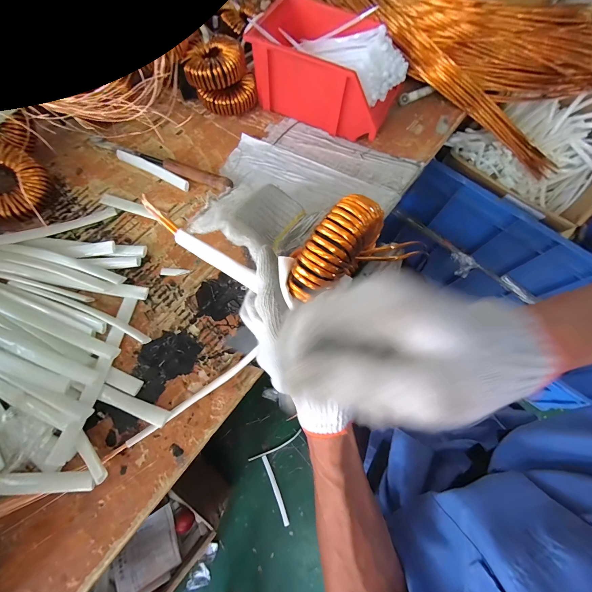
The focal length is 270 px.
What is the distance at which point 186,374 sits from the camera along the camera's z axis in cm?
35.9

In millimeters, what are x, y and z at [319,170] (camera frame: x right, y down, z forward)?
(43, -225, 487)

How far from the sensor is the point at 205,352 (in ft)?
1.213

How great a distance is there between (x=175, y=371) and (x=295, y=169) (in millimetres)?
382

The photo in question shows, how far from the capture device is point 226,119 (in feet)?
1.740

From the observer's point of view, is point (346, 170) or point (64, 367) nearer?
point (64, 367)

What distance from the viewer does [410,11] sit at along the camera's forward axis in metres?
0.563

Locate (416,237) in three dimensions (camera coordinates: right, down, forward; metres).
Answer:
(0.360, -0.174, 0.817)

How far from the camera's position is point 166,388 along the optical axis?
0.353 m

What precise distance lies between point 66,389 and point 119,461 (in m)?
0.106

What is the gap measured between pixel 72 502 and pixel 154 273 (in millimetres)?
287

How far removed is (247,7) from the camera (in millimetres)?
583

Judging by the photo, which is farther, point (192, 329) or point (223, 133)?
point (223, 133)

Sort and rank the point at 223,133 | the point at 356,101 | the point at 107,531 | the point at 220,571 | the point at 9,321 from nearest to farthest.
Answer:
the point at 107,531, the point at 9,321, the point at 356,101, the point at 223,133, the point at 220,571

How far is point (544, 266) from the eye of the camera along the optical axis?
636 millimetres

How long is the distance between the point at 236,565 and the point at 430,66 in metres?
1.456

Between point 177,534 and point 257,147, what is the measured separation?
36.78 inches

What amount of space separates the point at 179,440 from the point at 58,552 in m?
0.154

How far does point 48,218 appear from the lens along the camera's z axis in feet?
1.421

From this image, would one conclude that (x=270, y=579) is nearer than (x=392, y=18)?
No

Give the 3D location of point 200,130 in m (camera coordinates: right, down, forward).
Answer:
(-0.181, -0.313, 0.517)

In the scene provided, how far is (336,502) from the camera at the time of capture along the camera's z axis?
0.257 metres

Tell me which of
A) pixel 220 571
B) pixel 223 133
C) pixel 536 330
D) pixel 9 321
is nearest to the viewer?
pixel 536 330
